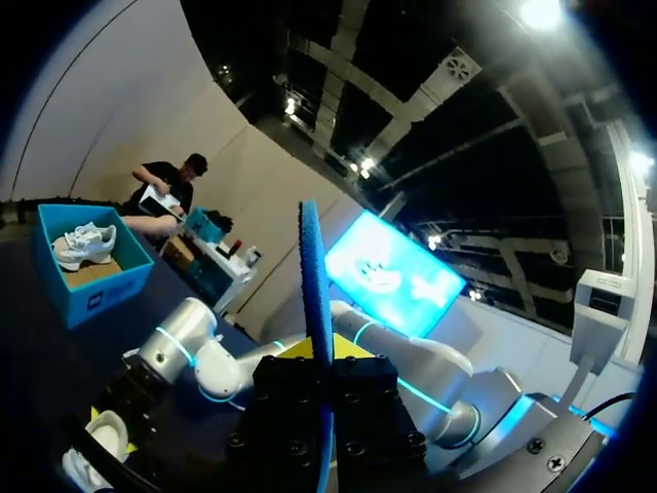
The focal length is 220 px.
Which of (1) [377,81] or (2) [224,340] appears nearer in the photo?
(2) [224,340]

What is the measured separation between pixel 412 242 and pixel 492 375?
129.1 cm

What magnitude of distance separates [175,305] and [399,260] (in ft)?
4.772

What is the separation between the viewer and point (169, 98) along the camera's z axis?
129.2 centimetres

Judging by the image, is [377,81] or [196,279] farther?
[377,81]

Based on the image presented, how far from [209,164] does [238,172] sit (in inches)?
16.97

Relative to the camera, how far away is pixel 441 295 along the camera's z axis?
1348mm

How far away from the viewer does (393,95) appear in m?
3.765

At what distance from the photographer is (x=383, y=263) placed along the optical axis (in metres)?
1.622

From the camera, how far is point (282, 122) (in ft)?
21.291

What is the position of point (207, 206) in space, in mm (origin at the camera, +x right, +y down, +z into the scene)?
(-1359, -511, 2190)

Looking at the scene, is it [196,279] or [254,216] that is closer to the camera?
[196,279]

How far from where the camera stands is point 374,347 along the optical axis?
15.64 inches

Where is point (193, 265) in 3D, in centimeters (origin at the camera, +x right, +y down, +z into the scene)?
(-111.1, 11.6, 157.2)

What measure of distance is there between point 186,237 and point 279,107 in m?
6.521

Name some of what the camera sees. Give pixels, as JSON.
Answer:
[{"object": "insole", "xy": [315, 298]}]

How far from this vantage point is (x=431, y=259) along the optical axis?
57.61 inches

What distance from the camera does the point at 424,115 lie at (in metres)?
3.748
